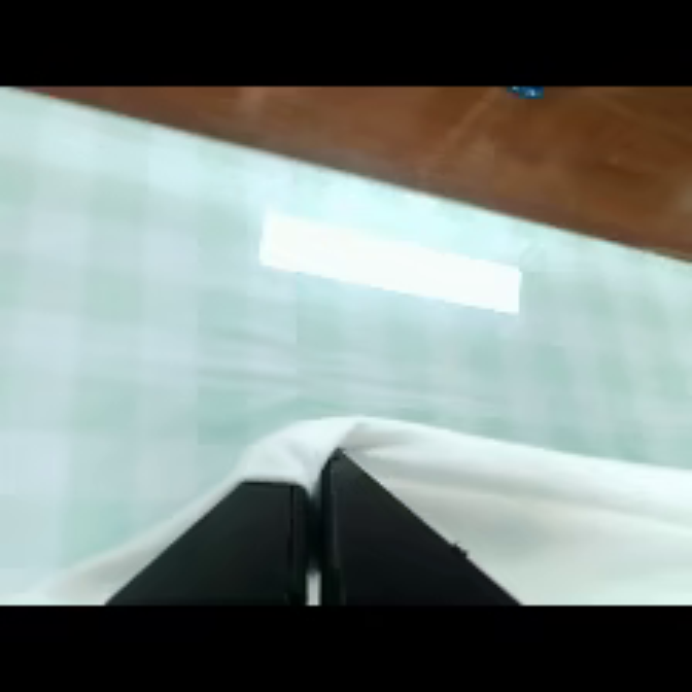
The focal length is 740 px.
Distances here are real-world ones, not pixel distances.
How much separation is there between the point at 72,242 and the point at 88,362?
0.090 m

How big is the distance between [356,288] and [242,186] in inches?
4.80

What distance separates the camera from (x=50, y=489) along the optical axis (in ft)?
1.390

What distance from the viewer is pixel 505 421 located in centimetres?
60.5

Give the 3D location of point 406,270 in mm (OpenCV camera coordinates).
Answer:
(71, -75, 633)

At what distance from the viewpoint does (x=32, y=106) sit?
0.528 meters

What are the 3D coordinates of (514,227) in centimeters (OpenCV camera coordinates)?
(18.6, -12.7, 72.1)

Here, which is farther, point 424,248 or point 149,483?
point 424,248

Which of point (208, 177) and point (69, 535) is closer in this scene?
point (69, 535)

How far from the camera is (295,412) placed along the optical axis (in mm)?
522

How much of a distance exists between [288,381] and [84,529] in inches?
6.91

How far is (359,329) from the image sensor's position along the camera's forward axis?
0.584 metres

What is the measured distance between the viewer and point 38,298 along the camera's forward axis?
1.545 feet

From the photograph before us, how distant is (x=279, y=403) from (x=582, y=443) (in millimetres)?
279

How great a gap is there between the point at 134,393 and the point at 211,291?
0.103 metres

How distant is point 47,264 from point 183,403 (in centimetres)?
12.7

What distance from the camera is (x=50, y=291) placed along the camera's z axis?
477 millimetres

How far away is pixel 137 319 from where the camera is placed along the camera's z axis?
49.8 cm

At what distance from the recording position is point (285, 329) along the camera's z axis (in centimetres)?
55.2

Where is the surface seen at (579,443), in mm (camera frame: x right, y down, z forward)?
(219, 73, 632)
